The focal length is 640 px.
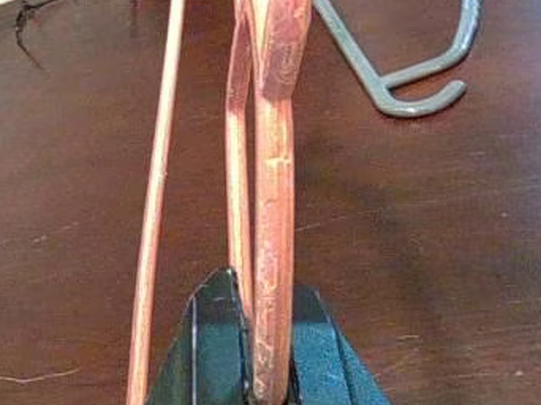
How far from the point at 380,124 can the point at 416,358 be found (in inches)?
4.92

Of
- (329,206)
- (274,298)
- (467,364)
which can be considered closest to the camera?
(274,298)

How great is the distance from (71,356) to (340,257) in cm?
11.3

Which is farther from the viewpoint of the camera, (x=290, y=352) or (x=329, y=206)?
(x=329, y=206)

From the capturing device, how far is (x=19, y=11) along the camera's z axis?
2.193 feet

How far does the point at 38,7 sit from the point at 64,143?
0.336 metres

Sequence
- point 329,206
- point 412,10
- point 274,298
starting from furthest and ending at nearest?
point 412,10 > point 329,206 > point 274,298

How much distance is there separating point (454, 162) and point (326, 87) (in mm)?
93

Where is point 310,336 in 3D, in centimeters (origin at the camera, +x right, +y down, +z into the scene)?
(0.5, 1.7, 8.5)

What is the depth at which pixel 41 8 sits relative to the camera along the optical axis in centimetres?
65.0

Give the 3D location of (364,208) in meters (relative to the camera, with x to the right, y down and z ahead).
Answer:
(0.036, 0.002, 0.262)

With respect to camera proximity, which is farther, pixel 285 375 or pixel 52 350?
pixel 52 350

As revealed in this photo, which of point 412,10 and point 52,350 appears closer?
point 52,350

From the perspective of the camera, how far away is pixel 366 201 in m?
0.264

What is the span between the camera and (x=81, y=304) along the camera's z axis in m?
0.272

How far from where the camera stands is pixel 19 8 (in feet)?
2.231

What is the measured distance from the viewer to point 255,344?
0.079m

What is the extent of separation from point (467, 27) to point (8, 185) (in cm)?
27.0

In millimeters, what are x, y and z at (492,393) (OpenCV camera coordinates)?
(62, 54, 191)

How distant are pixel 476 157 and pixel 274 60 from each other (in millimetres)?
210

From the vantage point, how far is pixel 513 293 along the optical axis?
0.702 ft

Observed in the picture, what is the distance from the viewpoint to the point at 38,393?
24.0cm

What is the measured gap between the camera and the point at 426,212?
0.250 m
